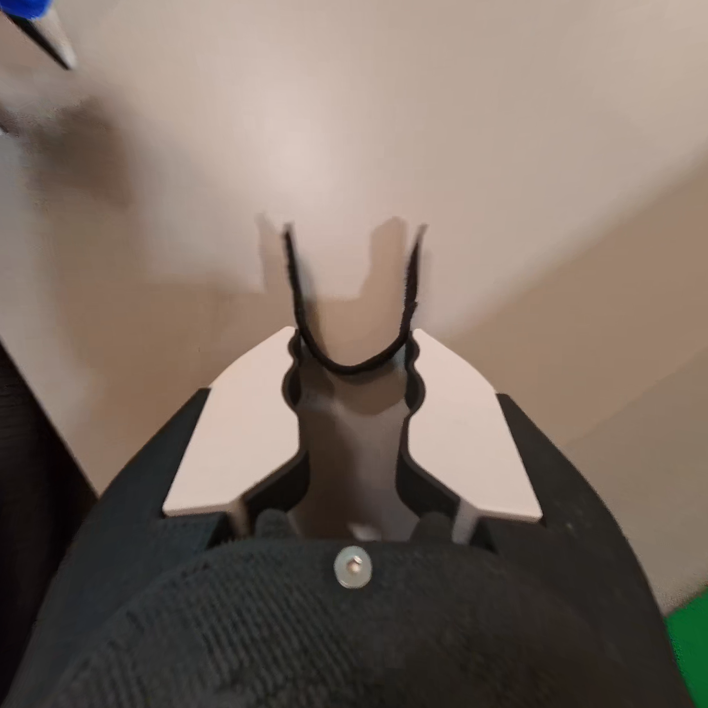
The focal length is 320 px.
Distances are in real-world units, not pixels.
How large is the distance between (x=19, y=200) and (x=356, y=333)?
202 mm

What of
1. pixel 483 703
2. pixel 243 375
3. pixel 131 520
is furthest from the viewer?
pixel 243 375

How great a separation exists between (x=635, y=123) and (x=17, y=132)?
0.328 m

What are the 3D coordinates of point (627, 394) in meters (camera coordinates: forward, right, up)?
(0.138, 0.119, -0.017)

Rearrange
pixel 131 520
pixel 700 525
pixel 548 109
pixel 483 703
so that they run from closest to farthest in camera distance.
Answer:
pixel 483 703, pixel 131 520, pixel 700 525, pixel 548 109

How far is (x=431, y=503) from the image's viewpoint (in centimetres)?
7.1

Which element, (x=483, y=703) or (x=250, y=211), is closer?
(x=483, y=703)

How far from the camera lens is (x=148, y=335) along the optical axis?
0.525 feet

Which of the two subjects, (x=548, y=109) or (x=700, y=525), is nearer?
(x=700, y=525)

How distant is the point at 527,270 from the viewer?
5.78 inches

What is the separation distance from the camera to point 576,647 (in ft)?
0.142

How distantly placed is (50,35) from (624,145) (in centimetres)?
26.6

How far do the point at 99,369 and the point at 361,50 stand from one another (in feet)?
0.706

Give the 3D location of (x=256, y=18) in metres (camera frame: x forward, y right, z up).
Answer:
(0.172, -0.054, 0.187)

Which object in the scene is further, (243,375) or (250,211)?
(250,211)

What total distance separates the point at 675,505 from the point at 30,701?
7.76 inches

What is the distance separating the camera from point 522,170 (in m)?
0.151

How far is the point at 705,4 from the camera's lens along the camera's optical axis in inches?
5.92

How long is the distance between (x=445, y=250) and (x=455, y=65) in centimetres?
9.9

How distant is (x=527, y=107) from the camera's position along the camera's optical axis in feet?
0.505

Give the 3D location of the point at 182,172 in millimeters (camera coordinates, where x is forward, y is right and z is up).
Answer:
(167, -92, 98)

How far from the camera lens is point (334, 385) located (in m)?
0.150

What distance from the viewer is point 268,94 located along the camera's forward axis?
0.547ft
